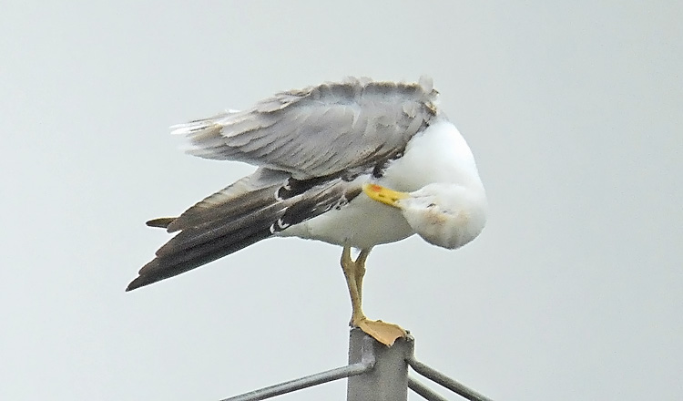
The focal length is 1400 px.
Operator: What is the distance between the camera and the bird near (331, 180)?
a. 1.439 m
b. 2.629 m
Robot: a
